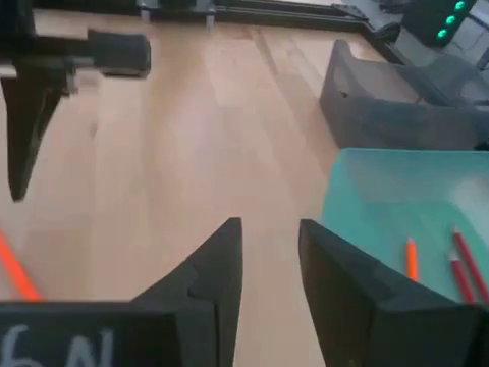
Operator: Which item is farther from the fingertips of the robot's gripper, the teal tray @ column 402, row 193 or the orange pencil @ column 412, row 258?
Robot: The teal tray.
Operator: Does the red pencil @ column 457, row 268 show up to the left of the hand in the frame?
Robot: Nope.
